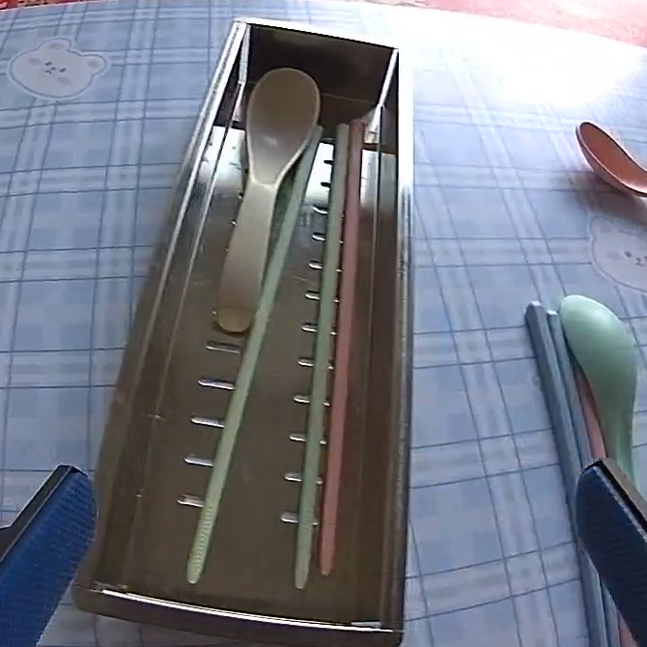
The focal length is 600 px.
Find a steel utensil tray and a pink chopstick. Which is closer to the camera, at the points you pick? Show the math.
Steel utensil tray: at (394, 388), depth ≈ 19.6 cm
Pink chopstick: at (341, 350), depth ≈ 24.0 cm
Depths: 19.6 < 24.0
Closer: steel utensil tray
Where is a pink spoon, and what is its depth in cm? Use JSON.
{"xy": [645, 176], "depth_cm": 32.8}
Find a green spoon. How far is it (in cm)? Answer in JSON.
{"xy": [602, 369], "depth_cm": 24.3}
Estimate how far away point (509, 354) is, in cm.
25.8
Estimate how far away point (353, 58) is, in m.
0.306
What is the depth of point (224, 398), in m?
0.225
